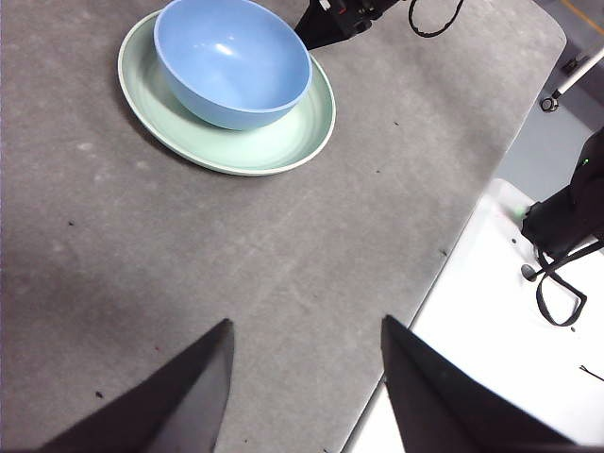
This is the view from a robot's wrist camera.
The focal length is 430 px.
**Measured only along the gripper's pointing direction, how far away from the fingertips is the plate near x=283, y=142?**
313 millimeters

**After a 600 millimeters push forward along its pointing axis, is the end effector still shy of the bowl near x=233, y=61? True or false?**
False

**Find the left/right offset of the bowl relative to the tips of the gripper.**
77 millimeters to the left

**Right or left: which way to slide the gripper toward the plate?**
Left

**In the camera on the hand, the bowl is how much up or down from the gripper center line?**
76 millimeters up

